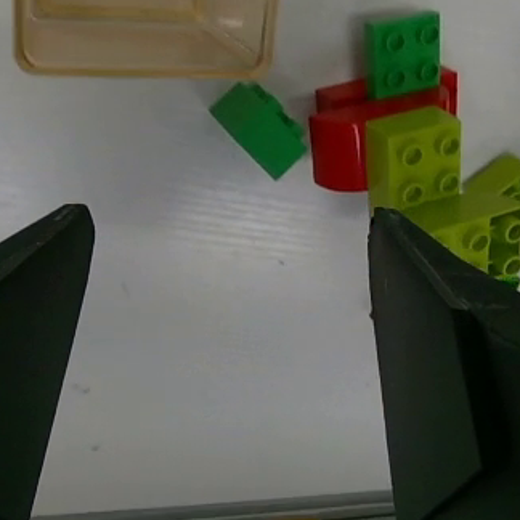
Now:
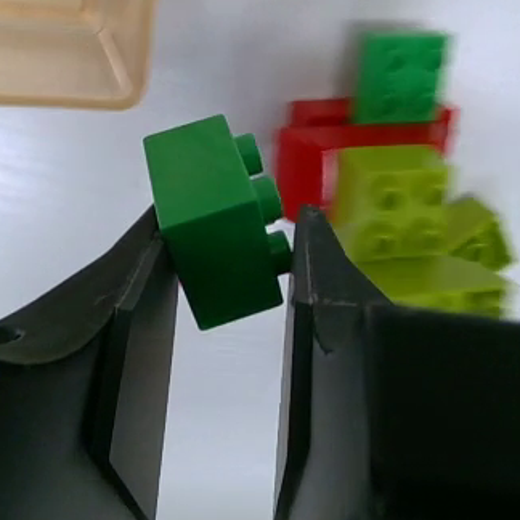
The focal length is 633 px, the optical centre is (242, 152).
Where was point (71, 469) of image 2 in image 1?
on the gripper
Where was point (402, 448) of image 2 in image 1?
on the gripper
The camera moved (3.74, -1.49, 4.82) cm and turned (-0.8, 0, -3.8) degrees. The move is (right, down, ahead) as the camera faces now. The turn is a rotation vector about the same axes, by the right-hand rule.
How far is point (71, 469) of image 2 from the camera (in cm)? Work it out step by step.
In image 1: it moves with the camera, so can't triangulate
Estimated depth ≈ 6.9 cm
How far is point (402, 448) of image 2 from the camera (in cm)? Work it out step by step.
In image 1: it moves with the camera, so can't triangulate
Estimated depth ≈ 3.1 cm
